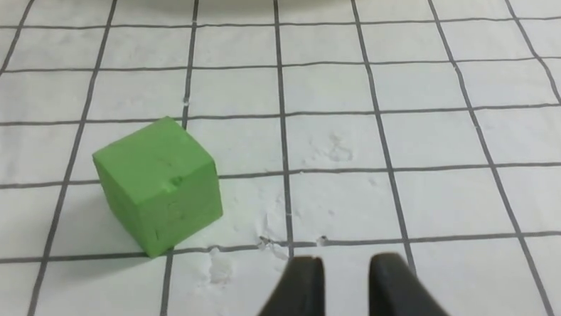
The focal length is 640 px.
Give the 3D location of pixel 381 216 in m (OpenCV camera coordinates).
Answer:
(0.044, 0.025, 0.277)

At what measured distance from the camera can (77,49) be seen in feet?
1.20

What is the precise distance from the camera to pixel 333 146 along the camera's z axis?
12.13 inches

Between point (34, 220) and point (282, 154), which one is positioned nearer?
point (34, 220)

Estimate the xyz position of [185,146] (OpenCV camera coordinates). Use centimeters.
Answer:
(-3.8, -0.4, 25.7)

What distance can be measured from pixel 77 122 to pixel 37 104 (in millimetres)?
27

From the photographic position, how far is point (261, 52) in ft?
1.19

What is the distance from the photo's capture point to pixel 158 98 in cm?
33.5

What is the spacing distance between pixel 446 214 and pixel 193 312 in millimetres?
114

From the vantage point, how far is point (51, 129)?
12.59 inches

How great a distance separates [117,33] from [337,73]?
0.13m

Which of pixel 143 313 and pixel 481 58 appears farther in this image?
pixel 481 58

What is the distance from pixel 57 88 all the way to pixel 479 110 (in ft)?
0.72

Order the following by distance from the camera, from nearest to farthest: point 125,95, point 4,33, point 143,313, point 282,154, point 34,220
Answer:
point 143,313 < point 34,220 < point 282,154 < point 125,95 < point 4,33

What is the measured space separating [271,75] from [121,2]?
0.387 feet

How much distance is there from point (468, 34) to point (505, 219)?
140 mm

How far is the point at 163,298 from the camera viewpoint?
25.2cm

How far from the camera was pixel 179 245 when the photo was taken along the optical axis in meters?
0.27

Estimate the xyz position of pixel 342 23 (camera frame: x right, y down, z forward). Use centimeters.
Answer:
(3.7, -8.0, 38.2)

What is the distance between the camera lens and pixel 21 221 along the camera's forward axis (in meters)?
0.28

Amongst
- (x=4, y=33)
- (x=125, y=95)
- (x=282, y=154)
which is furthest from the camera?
(x=4, y=33)

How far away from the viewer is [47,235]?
0.27 meters
